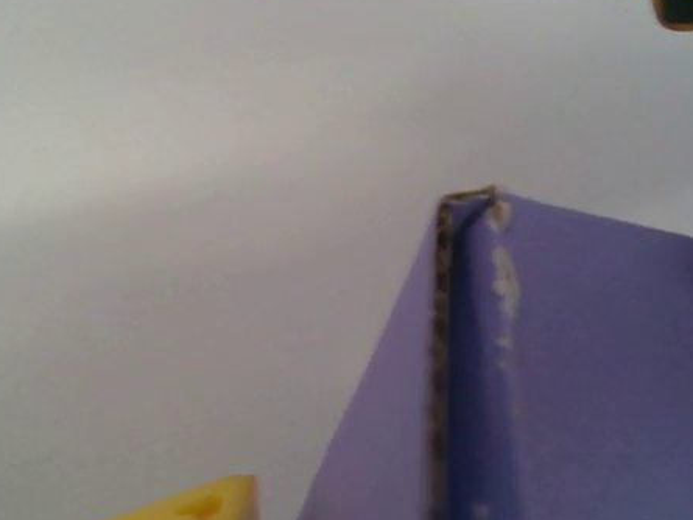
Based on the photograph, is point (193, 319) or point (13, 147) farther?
point (13, 147)

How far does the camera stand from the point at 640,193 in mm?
235

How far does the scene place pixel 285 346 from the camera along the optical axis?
0.16 meters

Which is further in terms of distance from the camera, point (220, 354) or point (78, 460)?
point (220, 354)

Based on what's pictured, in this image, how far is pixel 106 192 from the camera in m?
0.17

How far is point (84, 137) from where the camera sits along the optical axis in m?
0.19

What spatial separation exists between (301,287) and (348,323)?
1.7 centimetres

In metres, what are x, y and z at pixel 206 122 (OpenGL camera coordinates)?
(-0.048, 0.047, -0.205)

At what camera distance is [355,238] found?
0.19m

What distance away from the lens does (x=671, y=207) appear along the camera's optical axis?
23.4 cm

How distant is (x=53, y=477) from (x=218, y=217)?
85mm

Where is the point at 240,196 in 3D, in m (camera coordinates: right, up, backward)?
(-0.033, 0.019, -0.187)

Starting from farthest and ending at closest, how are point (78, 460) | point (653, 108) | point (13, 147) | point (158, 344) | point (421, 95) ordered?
point (653, 108)
point (421, 95)
point (13, 147)
point (158, 344)
point (78, 460)

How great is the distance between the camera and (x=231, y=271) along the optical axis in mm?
168

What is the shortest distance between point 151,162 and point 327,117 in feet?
0.22

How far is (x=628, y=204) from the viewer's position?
229 millimetres

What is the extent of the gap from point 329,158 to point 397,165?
2.4cm

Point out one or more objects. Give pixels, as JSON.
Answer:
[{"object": "card", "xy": [615, 449]}]
